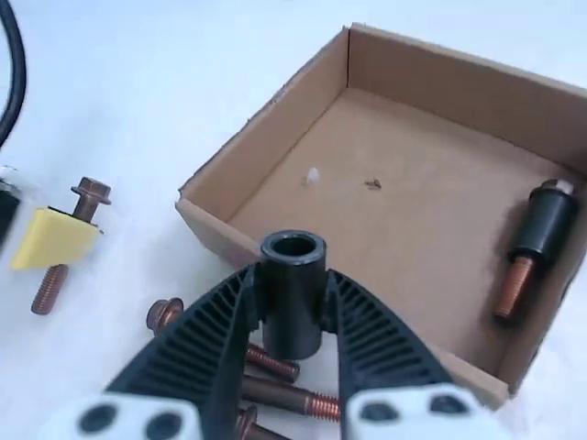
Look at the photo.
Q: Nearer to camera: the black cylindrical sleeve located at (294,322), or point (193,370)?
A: Point (193,370) is closest.
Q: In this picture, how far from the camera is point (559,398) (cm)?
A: It's about 16.7 centimetres away.
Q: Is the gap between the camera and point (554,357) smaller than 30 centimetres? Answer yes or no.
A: Yes
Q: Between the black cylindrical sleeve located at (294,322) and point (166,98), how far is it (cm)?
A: 24.8 centimetres
